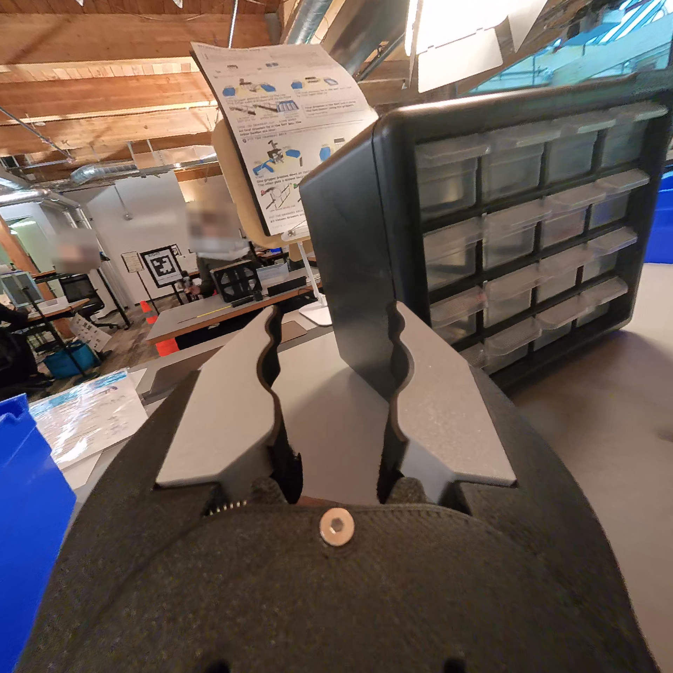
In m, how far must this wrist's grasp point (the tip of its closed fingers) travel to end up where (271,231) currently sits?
0.44

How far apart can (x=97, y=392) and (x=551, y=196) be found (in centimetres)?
62.3

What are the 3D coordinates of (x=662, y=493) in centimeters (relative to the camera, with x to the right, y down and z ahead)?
(17.8, 8.6, 15.4)

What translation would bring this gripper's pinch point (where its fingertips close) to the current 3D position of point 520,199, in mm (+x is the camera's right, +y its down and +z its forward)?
(127, -79, 43)

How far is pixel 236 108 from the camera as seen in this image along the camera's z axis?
50.7 cm

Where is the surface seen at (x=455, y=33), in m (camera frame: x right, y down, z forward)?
(0.250, -0.638, 0.595)

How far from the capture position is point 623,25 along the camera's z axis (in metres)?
3.98

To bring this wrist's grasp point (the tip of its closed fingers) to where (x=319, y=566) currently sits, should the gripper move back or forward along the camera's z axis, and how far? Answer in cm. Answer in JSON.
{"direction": "back", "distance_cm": 10.7}

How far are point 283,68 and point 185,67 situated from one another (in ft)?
17.59

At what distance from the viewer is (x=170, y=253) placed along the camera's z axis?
2.45 metres

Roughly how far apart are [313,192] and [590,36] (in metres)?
6.74

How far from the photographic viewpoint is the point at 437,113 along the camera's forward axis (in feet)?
0.47

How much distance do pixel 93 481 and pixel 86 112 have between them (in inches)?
231.42

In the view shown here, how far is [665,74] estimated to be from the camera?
197 mm

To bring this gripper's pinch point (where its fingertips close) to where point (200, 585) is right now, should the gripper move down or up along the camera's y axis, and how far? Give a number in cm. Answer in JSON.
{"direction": "down", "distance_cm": 5.5}

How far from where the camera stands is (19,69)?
289.0 centimetres

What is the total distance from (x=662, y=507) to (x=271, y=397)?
0.21 m

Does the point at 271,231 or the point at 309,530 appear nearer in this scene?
the point at 309,530

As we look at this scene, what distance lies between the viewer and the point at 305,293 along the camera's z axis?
1.82 m

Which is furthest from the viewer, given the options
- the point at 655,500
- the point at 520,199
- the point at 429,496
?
the point at 520,199

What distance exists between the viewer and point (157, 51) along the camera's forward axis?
3.22 m

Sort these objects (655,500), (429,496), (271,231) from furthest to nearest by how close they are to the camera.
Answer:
(271,231) → (655,500) → (429,496)

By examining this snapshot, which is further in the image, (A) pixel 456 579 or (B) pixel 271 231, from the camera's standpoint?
(B) pixel 271 231

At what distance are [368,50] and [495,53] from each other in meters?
3.89

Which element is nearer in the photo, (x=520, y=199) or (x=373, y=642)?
(x=373, y=642)

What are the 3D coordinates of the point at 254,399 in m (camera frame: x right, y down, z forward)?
(-0.024, 0.018, 0.081)

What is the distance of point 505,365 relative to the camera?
25.0cm
